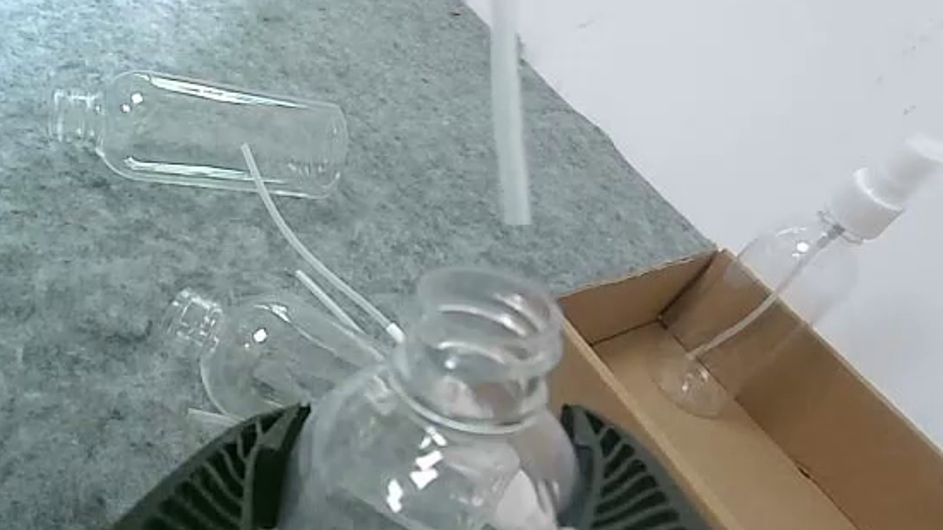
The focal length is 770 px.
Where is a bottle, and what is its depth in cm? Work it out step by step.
Position in the image: (156, 127)
Edges: (51, 114), (345, 151)
Size in pixels = √((345 − 51)² + (151 − 114)²) = 296 px
Actual size ≈ 13.2 cm
Depth = focal length × actual size / size in pixels = 770 × 13.2 / 296 = 34.3 cm
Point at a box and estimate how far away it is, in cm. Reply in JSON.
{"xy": [818, 487], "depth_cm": 35.2}
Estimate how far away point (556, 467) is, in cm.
11.5
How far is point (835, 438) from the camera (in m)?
0.343
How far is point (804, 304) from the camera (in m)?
0.319
